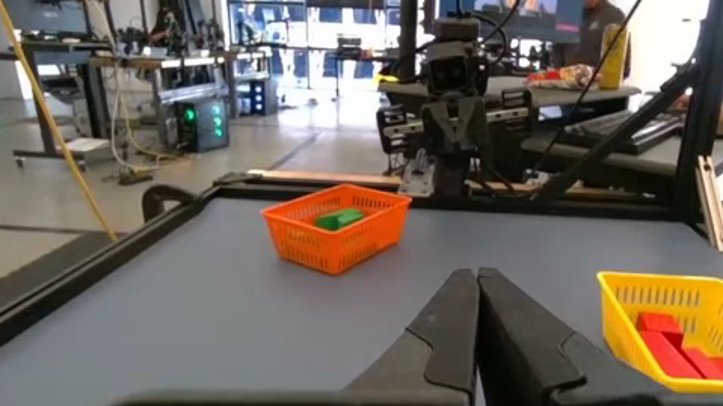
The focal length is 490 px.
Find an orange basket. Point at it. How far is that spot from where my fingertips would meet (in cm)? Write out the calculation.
Where the fingertips would meet: pixel (473, 297), depth ≈ 11.0 cm
Orange basket: pixel (328, 251), depth ≈ 51.6 cm
Forward = object depth - fingertip depth = 51.6 - 11.0 = 40.6 cm
Right of the fingertips ≈ -11.6 cm
Down from the fingertips ≈ 2.3 cm
Distance = √(forward² + right² + down²) = √(40.6² + (-11.6)² + 2.3²) = 42.3 cm
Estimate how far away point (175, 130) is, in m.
4.370
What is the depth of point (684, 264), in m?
0.594
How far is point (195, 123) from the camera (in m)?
4.336
